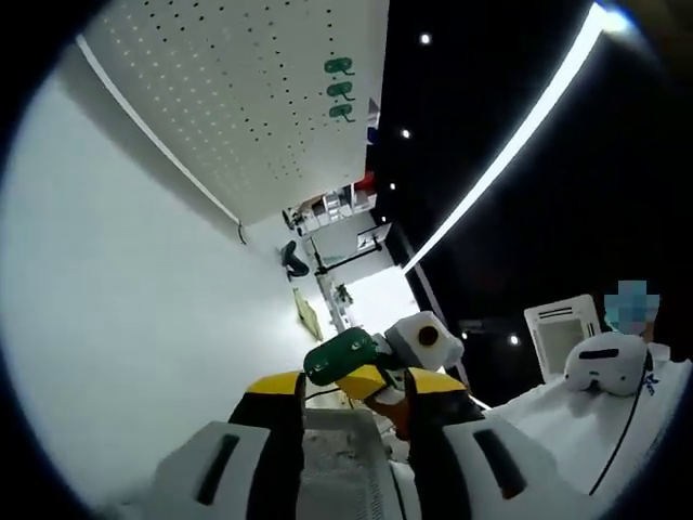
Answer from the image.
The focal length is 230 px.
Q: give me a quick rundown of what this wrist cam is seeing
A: It's a tilted fisheye view of a bright room with a black ceiling, a long strip light and a white perforated board. Two gripper fingers with yellow tips are at the bottom, with a green and white object just beyond them. At the right there's someone in white whose face is pixelated, near some white equipment.
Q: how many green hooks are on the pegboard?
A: There are three green hooks.
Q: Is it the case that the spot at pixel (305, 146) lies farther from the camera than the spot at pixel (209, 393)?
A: yes
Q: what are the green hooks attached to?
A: the white perforated board
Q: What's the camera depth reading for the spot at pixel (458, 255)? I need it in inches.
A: 144.2 inches
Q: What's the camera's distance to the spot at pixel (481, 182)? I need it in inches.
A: 75.4 inches
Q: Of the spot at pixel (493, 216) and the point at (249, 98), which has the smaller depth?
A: the point at (249, 98)
